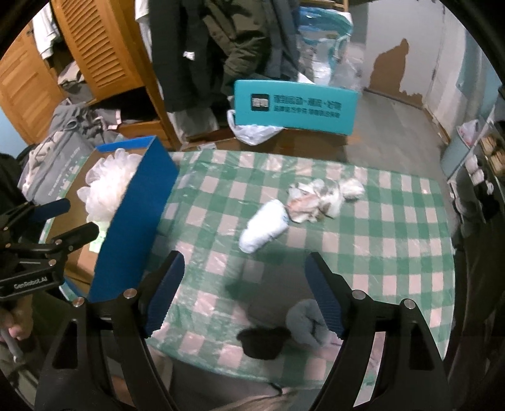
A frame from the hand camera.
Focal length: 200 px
Operator: Would the white rolled cloth seen at [264, 226] be narrow enough to fit between fingers spread 0.02 m apart?
Robot: nope
Operator: To reach the puff, does the white rolled cloth seen at [264, 226] need to go left or right, judging by the image?
Robot: left
Operator: If you use the crumpled patterned cloth seen at [319, 199] as a reference, is the puff on the left or the right in the photo?
Robot: left
